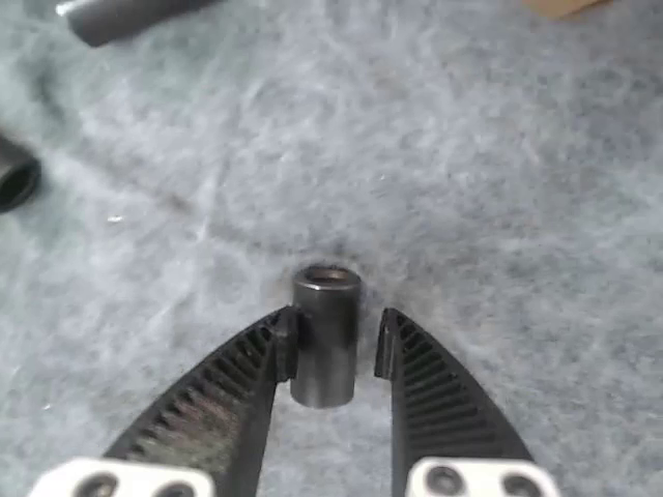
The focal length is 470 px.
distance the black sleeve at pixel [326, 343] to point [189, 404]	38 mm
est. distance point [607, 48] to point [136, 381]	156 mm
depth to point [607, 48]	118 mm
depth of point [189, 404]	91 mm
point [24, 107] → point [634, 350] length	180 mm
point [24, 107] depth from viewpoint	124 mm
